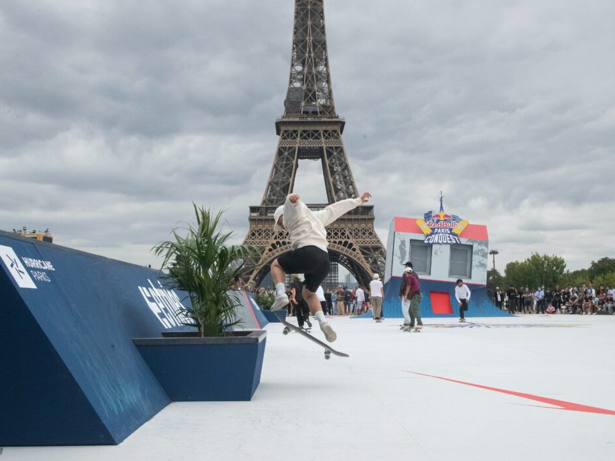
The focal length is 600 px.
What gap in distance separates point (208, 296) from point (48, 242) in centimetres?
149

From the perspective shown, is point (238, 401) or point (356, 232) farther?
point (356, 232)

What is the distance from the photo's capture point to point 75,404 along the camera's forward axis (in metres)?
3.13

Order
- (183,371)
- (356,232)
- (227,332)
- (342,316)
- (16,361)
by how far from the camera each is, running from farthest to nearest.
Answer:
(356,232) → (342,316) → (227,332) → (183,371) → (16,361)

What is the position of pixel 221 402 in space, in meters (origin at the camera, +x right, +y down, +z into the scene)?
(-0.66, 1.32, 4.60)

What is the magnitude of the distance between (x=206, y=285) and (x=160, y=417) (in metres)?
1.30

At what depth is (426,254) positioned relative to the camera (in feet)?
89.0

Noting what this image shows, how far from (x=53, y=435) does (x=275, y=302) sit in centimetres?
304

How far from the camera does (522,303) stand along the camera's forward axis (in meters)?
37.3

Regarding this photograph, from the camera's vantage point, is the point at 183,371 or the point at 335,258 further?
the point at 335,258

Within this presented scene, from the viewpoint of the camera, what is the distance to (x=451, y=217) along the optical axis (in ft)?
89.9

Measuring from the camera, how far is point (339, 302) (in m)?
37.7

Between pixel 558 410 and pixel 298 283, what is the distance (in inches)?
486

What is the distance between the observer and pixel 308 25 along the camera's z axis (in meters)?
60.6

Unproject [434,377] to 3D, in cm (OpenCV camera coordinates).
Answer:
(127, 147, 601)

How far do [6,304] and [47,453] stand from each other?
0.79m

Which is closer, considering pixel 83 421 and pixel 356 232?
pixel 83 421

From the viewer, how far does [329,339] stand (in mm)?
5869

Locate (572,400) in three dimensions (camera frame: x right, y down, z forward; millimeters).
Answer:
(2039, 1305, 4606)

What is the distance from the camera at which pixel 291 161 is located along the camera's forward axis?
2202 inches

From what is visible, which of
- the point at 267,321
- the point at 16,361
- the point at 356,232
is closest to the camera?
the point at 16,361

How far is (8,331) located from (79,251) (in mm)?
1392

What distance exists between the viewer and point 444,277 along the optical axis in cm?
2688
